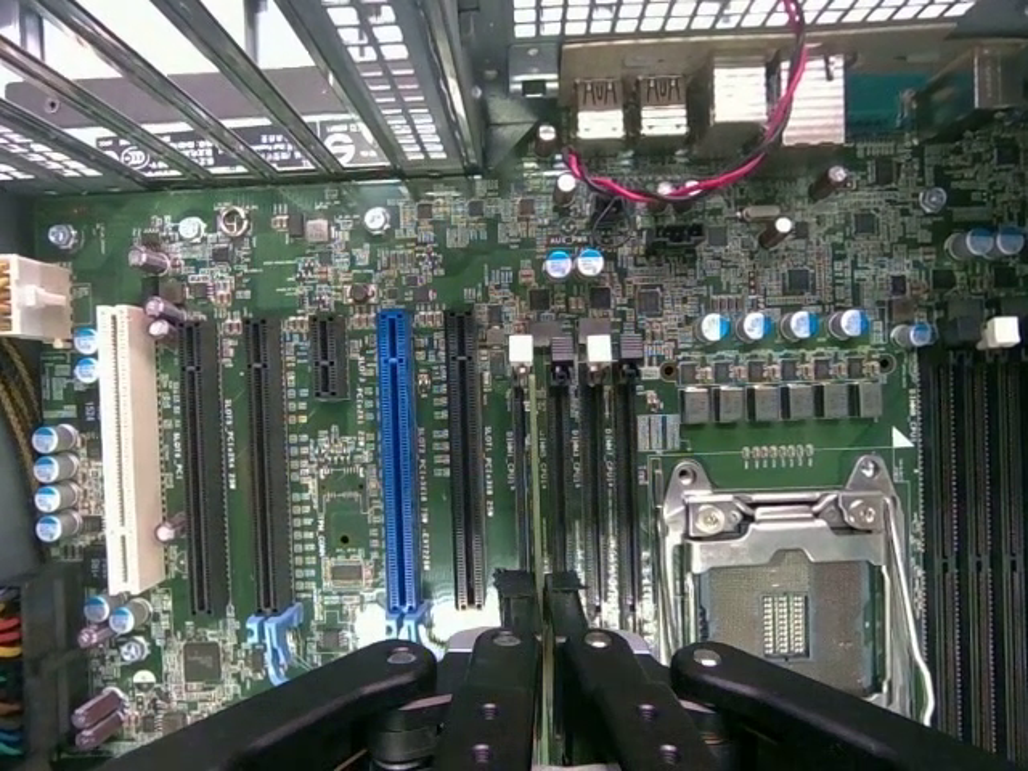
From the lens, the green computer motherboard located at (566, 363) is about 181 mm away.
